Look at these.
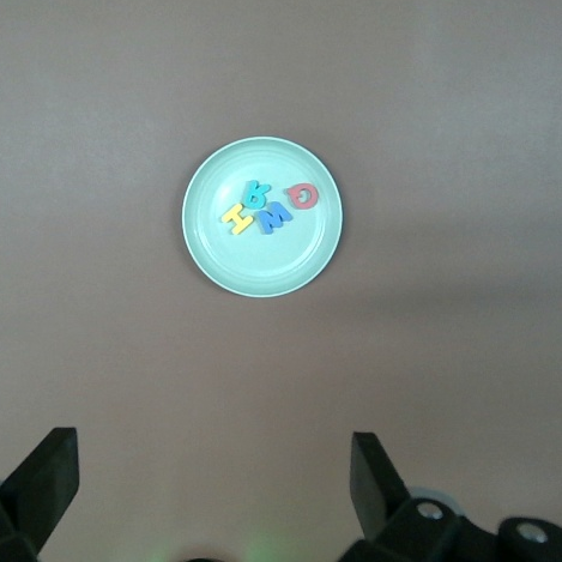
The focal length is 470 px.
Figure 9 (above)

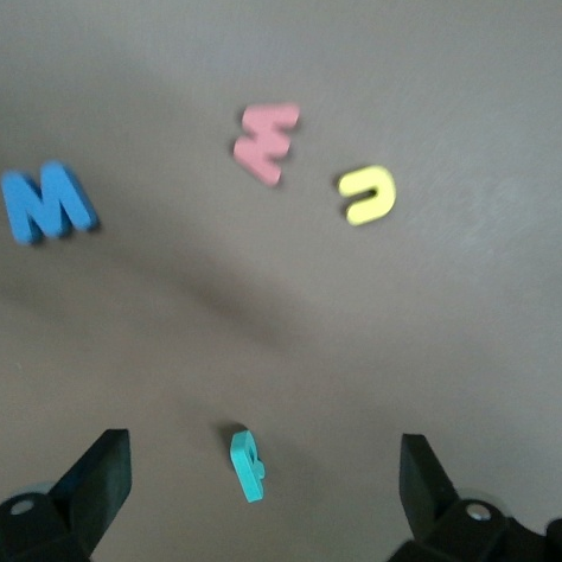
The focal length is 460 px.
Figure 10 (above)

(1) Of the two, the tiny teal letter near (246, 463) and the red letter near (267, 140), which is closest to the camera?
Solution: red letter
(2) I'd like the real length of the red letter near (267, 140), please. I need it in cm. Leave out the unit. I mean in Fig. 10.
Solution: 3.2
